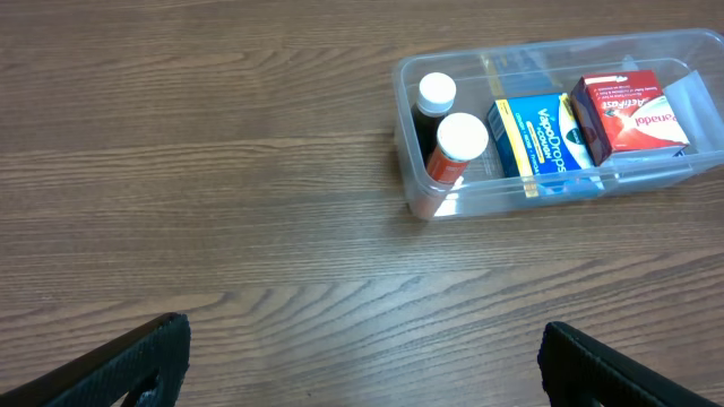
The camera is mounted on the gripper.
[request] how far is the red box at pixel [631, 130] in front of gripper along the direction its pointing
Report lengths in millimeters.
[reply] 259 mm.
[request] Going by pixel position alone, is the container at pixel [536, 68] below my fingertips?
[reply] No.
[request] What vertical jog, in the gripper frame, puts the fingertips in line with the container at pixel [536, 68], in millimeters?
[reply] Up by 35 mm.
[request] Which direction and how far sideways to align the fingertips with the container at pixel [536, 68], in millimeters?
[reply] Right by 168 mm.
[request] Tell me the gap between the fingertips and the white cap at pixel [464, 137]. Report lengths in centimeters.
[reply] 18.4 cm.
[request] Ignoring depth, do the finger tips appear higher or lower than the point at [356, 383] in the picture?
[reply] Higher.
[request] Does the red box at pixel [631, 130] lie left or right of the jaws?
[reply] Right.
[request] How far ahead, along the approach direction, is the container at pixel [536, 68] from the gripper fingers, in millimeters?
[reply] 307 mm.
